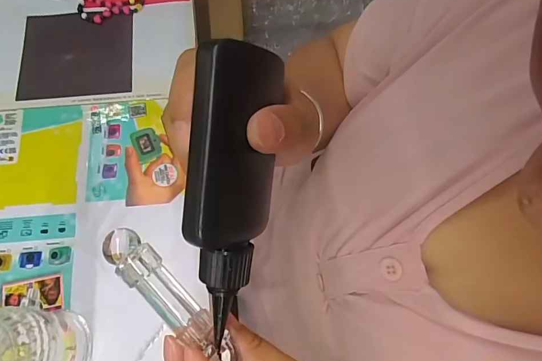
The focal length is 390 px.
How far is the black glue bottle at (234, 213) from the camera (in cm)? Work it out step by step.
Edge pixels: (242, 41), (216, 349)
Actual size ~ 14.7 cm
Size in the image = sqrt((242 - 216)**2 + (349 - 41)**2) = 309 px
Distance from the camera = focal length * actual size / size in the image = 390 * 14.7 / 309 = 18.6 cm
